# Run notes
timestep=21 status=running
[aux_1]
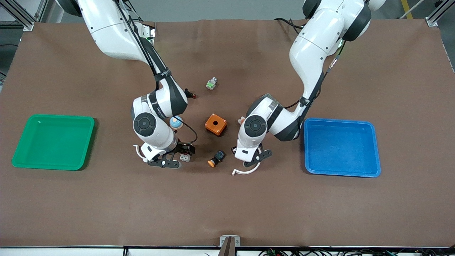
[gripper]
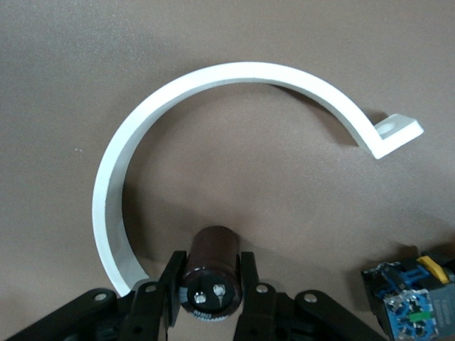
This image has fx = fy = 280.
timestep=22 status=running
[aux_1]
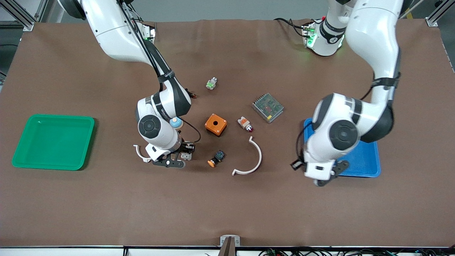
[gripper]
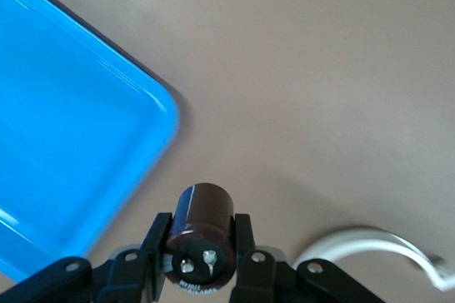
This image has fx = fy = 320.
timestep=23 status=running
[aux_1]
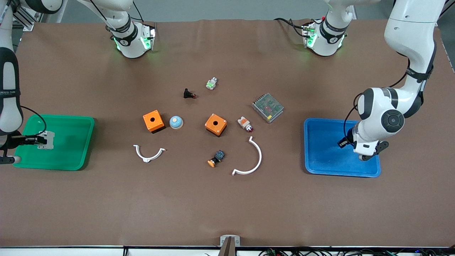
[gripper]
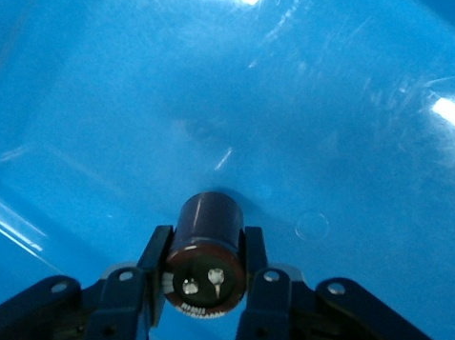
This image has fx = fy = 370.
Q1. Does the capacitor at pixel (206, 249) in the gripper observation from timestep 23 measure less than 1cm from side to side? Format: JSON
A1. {"result": false}

